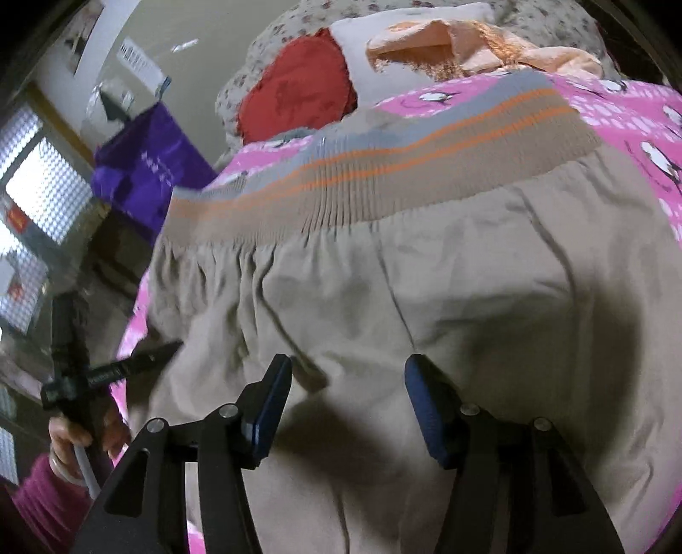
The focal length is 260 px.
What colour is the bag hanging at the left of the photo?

Purple

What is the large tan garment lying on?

A pink patterned bedspread

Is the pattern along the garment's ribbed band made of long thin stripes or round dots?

Long thin stripes

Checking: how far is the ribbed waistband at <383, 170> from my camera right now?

4.6 inches

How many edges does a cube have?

Twelve

